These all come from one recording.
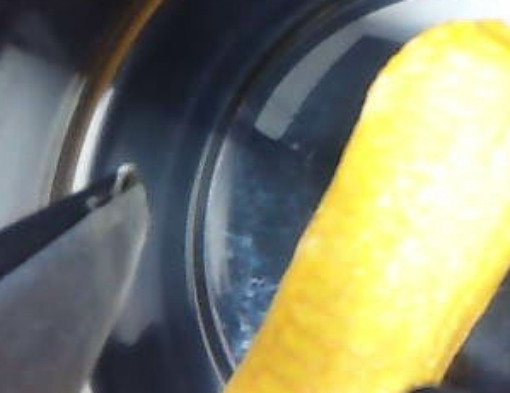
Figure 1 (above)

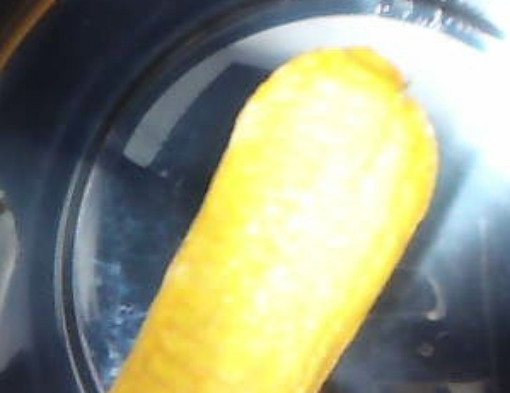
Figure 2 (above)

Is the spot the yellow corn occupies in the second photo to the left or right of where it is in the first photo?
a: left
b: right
a
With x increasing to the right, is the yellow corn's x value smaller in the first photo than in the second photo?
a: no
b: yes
a
